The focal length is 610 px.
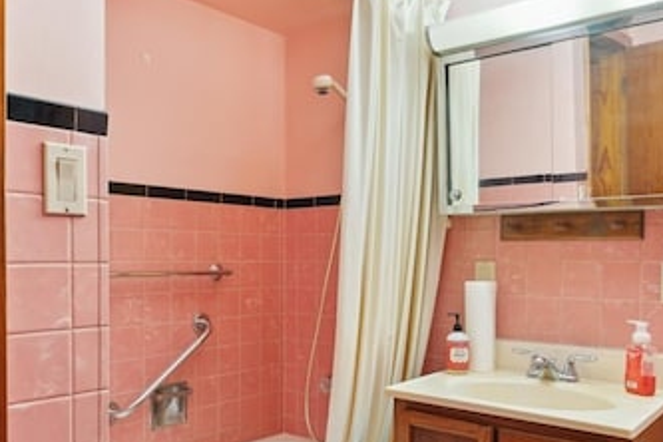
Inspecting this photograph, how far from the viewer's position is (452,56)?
2047 mm

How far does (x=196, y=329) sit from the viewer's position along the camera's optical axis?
2305 mm

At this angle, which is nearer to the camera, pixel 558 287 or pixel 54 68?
pixel 54 68

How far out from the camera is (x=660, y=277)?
175 cm

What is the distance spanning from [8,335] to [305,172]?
5.60ft

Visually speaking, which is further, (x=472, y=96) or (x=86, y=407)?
(x=472, y=96)

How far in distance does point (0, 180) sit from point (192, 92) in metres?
1.40

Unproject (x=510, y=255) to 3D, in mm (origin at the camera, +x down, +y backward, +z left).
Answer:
(117, -2036, -590)

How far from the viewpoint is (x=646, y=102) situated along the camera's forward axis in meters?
1.73

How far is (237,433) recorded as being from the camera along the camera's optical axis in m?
2.46

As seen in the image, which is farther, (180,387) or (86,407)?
(180,387)

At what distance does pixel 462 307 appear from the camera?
6.99ft

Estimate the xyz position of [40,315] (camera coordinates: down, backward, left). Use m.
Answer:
(0.16, -1.05, 0.50)

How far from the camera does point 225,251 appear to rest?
2435mm

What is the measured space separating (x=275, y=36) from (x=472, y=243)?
1.25 m

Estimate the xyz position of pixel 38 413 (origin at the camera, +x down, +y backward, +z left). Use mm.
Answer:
(334, -1043, 508)

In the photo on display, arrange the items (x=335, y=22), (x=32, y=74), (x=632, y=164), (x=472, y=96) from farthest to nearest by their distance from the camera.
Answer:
(x=335, y=22), (x=472, y=96), (x=632, y=164), (x=32, y=74)

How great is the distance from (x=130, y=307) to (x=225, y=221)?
1.74 ft

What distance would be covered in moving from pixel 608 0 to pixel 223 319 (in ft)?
5.56

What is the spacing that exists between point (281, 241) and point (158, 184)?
25.4 inches

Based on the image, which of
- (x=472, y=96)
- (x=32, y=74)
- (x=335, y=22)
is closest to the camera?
(x=32, y=74)

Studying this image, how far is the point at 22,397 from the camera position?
1.02 metres

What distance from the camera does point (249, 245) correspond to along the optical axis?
253 cm
